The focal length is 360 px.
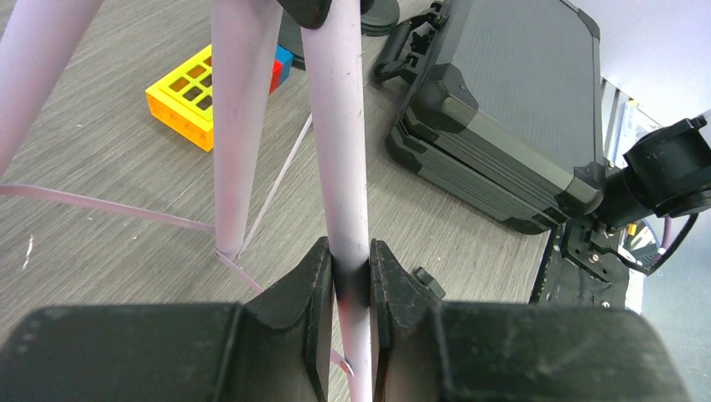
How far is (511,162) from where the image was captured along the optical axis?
1.079 feet

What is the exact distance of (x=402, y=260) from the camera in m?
0.35

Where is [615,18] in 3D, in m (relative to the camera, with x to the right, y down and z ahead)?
(0.415, -0.293, 0.572)

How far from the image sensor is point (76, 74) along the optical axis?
32.5 centimetres

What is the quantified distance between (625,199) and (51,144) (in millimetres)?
575

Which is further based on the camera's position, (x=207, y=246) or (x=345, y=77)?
(x=207, y=246)

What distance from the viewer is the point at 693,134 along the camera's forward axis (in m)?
0.35

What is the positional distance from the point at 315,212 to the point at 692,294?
0.50 meters

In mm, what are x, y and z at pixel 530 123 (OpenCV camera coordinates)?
(165, -74, 339)

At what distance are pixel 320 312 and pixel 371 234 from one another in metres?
0.27

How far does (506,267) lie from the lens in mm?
388

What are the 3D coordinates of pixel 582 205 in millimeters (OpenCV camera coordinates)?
(216, 3, 342)

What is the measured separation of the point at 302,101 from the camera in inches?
15.65

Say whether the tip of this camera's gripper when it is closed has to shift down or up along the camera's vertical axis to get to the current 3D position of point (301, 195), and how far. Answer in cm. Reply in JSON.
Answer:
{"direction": "up", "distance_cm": 2.5}

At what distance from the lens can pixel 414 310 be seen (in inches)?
3.03

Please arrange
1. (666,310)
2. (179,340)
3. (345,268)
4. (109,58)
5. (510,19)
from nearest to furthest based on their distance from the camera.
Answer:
(179,340), (345,268), (109,58), (510,19), (666,310)

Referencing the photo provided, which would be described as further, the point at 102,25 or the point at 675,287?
the point at 675,287

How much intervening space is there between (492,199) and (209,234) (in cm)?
27.7

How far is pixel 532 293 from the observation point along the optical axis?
38.9 centimetres

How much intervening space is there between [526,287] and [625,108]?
442mm

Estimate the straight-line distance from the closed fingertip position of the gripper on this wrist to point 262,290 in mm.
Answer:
170

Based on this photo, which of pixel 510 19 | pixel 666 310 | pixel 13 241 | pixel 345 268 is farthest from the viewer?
pixel 666 310

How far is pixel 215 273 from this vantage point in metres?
0.29

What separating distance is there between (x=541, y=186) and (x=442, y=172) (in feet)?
0.30

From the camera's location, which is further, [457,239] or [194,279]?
[457,239]

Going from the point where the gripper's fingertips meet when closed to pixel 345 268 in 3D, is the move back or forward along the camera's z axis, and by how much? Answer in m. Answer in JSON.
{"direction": "back", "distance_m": 0.025}

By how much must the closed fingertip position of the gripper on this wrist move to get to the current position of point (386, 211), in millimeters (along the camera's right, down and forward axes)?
(35, -9, 221)
